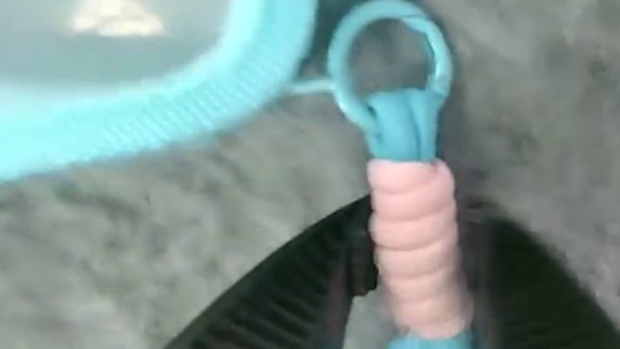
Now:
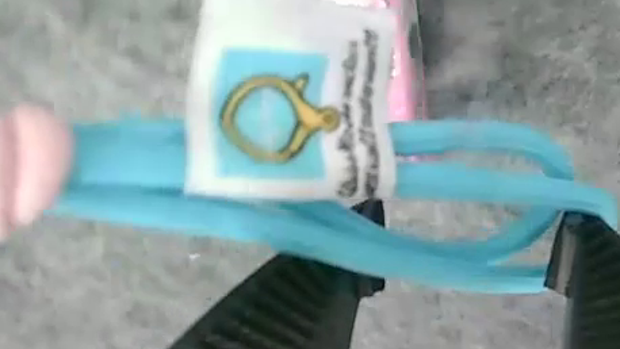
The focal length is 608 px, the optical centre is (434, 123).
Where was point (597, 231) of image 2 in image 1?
on the gripper
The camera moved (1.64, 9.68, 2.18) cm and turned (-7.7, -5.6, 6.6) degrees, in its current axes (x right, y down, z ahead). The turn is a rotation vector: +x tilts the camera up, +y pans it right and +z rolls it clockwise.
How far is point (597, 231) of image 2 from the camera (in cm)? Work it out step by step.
Same point in image 1: it moves with the camera, so can't triangulate
Depth by eye: about 12.4 cm
